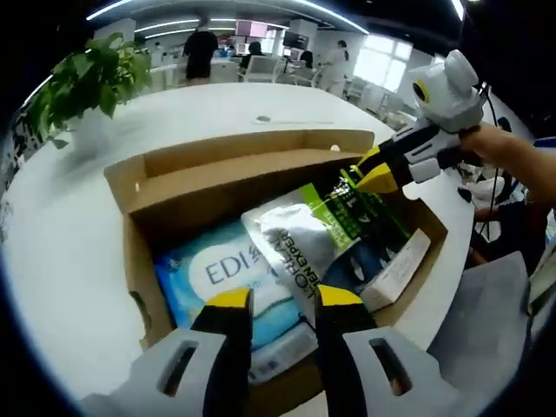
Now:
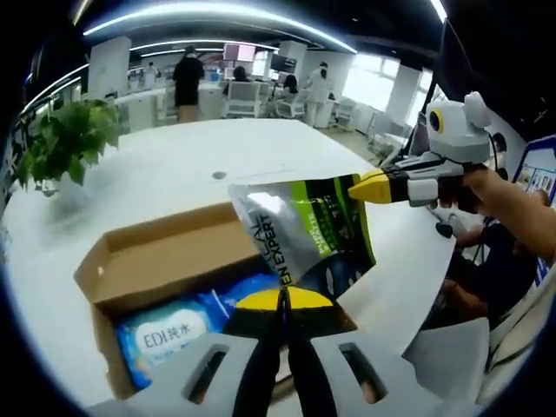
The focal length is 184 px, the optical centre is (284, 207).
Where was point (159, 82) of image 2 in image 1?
[167, 60]
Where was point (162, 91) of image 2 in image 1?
[173, 66]
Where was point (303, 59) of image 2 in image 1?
[315, 37]
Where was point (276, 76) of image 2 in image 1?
[288, 53]
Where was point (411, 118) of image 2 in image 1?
hidden
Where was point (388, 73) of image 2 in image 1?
[401, 56]
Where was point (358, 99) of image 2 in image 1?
[369, 79]
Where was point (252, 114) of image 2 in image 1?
hidden
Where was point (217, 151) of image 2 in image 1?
[253, 103]
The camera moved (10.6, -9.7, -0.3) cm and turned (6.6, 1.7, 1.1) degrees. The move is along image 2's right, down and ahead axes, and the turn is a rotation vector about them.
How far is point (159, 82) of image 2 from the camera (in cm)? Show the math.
Match in image 1: (167, 60)
Lens distortion: too large to triangulate
Estimated depth ≈ 310.9 cm
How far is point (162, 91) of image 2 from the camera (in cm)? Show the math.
Match in image 1: (173, 66)
Lens distortion: too large to triangulate
Estimated depth ≈ 203.4 cm
